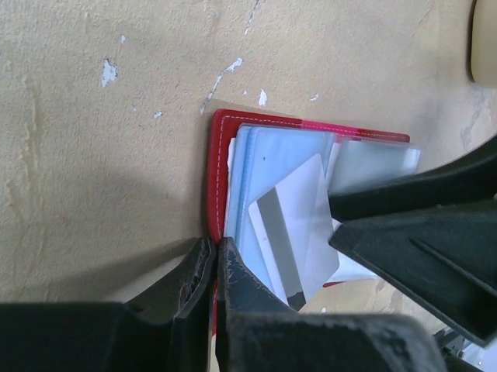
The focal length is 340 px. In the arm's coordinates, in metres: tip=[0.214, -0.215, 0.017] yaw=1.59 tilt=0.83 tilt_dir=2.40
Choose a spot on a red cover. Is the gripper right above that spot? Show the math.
Red cover: pixel (228, 119)
Going straight down, the gripper lands at: (204, 237)
Error right in the picture ≈ 0.008 m
Error up in the picture ≈ 0.055 m
Picture right, in the arm's axes = (cos(yaw), sin(yaw)) = (cos(1.59), sin(1.59)) = (-0.019, 1.000)
Picture up, in the arm's axes = (-sin(yaw), cos(yaw)) = (-1.000, -0.019)
Move = error right × picture right + error up × picture up = 0.008 × (-0.019, 1.000) + 0.055 × (-1.000, -0.019) = (-0.055, 0.007) m
New position = tip + move = (0.214, -0.215) + (-0.055, 0.007) = (0.159, -0.208) m
Length of the move = √((-0.055)² + 0.007²) = 0.055 m
Lined up (within 0.02 m)? 0.055 ≥ 0.02, so no
